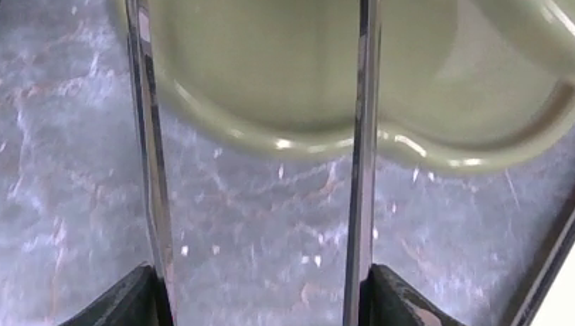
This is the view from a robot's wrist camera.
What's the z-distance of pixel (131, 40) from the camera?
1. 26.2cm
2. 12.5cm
1. 26.2cm
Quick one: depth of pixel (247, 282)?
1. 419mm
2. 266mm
2. 266mm
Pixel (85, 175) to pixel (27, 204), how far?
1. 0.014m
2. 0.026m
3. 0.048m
2. 0.026m
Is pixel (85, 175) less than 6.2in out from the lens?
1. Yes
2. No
2. No
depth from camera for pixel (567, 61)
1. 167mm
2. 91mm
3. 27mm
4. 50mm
1. 167mm
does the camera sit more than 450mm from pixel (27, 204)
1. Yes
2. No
2. No
